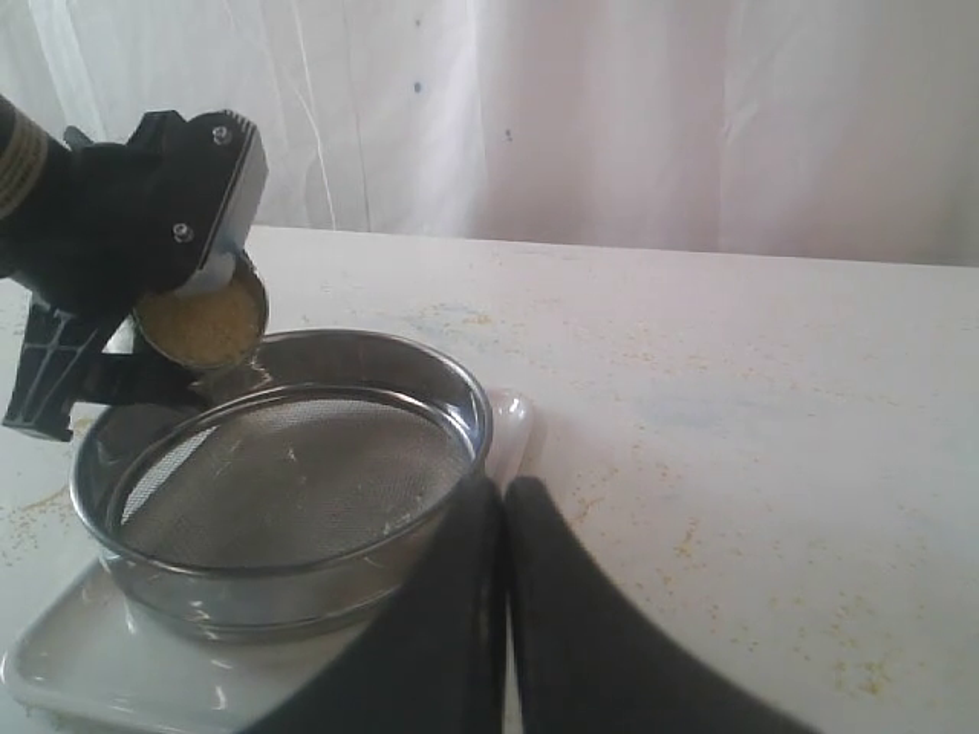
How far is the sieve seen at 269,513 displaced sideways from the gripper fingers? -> 115 millimeters to the left
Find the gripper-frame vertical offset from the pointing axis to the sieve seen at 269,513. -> 156 millimeters down
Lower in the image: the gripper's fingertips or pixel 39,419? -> the gripper's fingertips
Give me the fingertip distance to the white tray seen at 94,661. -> 291 millimeters
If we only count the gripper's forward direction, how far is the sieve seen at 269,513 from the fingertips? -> 247 millimeters
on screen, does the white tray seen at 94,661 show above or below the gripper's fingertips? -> below
